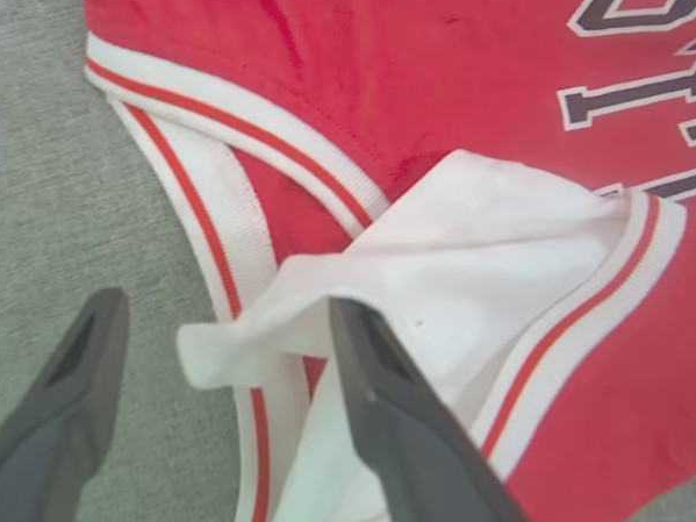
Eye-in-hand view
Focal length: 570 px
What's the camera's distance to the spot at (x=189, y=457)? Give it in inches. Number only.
6.1
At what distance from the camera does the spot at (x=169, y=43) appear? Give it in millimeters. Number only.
143
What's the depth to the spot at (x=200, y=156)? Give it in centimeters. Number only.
15.8
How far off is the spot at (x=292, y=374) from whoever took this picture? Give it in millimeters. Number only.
147
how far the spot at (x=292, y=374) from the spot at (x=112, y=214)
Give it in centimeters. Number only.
6.8
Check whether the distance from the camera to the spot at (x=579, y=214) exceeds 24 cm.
No
